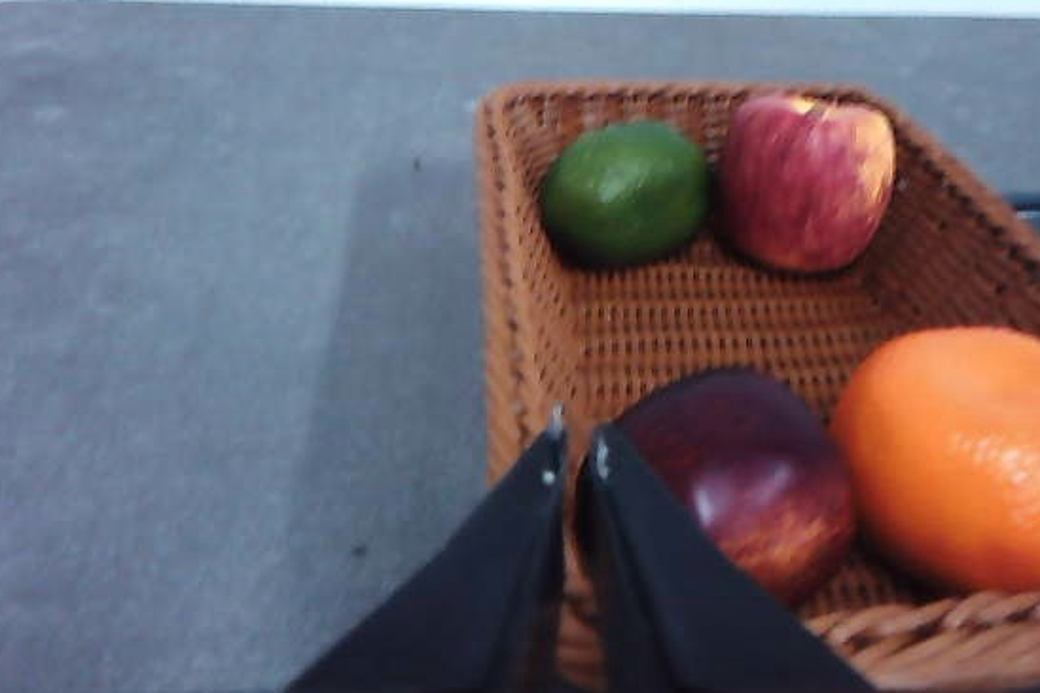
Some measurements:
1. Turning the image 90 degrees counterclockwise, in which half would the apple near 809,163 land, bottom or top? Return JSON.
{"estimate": "top"}
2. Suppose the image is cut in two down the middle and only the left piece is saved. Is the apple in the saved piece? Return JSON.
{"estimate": "no"}
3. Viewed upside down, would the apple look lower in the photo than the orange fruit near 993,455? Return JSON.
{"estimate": "yes"}
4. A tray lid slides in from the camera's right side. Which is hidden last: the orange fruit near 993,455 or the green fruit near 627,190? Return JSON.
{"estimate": "the green fruit"}
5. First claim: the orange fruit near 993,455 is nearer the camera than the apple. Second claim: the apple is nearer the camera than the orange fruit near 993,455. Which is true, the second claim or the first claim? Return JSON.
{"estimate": "the first claim"}
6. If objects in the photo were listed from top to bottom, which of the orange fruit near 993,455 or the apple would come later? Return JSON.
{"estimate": "the orange fruit"}
